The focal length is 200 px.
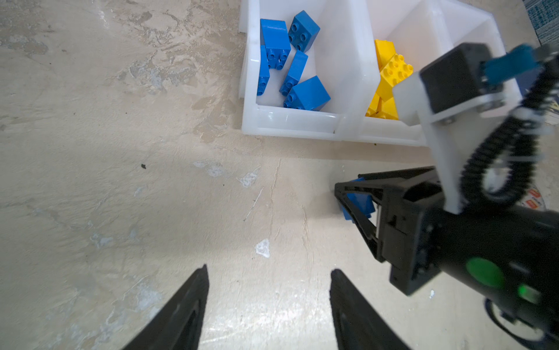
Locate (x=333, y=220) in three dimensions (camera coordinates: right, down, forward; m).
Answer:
(0.076, 0.057, 0.235)

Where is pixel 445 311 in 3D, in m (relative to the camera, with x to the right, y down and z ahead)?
(0.220, 0.166, 0.246)

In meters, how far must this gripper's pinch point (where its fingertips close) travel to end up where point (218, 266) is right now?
0.12

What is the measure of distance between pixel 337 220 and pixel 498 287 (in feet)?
0.45

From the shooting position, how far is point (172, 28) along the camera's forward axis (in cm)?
23.8

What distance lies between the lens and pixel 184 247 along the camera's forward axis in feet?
0.62

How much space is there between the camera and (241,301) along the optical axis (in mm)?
190

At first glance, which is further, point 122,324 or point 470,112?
point 122,324

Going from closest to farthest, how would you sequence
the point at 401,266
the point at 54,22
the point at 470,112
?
1. the point at 470,112
2. the point at 401,266
3. the point at 54,22

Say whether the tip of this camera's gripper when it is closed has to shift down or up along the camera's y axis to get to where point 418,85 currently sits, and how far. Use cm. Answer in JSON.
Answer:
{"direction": "up", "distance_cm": 10.2}

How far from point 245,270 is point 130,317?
10.1 centimetres

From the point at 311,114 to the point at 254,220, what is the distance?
4.75 inches

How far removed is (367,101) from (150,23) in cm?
26.3

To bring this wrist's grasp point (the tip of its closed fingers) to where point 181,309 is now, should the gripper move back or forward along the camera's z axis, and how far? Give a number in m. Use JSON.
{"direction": "back", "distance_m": 0.025}

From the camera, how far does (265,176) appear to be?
225 millimetres

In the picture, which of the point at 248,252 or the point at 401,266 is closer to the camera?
the point at 401,266

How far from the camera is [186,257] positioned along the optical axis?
18.7 centimetres

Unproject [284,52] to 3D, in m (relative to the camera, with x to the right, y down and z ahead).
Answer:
(0.017, -0.129, 0.232)

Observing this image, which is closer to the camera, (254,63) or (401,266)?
(401,266)

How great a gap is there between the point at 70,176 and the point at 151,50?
149 mm

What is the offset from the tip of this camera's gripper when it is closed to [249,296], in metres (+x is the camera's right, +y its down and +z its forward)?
(-0.020, 0.066, 0.099)

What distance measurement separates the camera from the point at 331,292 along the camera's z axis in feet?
0.30

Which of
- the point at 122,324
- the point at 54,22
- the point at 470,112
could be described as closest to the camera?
the point at 470,112

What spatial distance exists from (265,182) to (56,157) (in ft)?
0.64

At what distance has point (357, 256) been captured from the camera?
0.23m

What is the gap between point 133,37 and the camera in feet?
0.73

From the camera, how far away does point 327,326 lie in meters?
0.20
